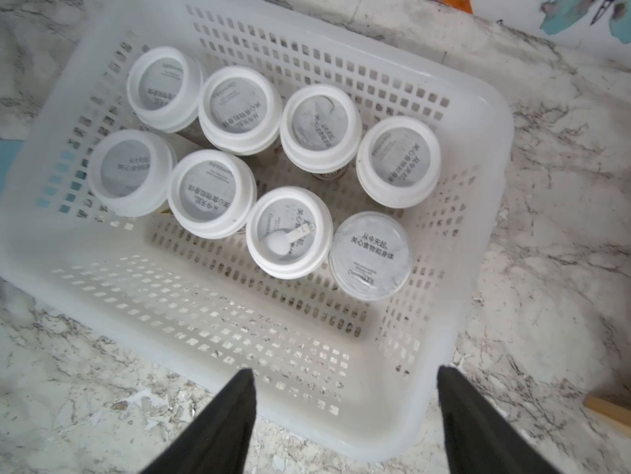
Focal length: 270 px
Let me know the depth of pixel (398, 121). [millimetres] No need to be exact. Approximately 211 millimetres
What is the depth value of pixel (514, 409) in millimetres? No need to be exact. Approximately 247 millimetres
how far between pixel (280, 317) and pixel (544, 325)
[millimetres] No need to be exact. Approximately 273 millimetres
